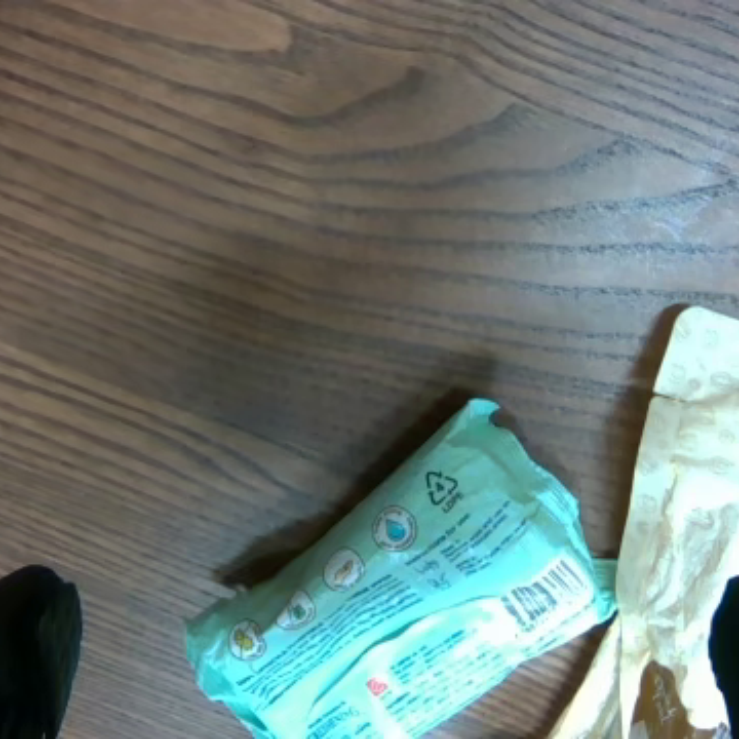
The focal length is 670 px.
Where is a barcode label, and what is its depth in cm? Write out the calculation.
Pixel: (555, 596)
Opposite edges: (516, 617), (584, 574)
Span in pixels = √((584 - 516)² + (617 - 574)²) = 80 px
Real span ≈ 2.4 cm
Depth = focal length × real span / span in pixels = 670 × 2.4 / 80 = 20.1 cm
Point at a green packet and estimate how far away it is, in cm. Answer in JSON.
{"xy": [450, 581], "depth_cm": 19.3}
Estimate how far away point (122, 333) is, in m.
0.21
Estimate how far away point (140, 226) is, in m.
0.21
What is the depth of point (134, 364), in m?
0.22
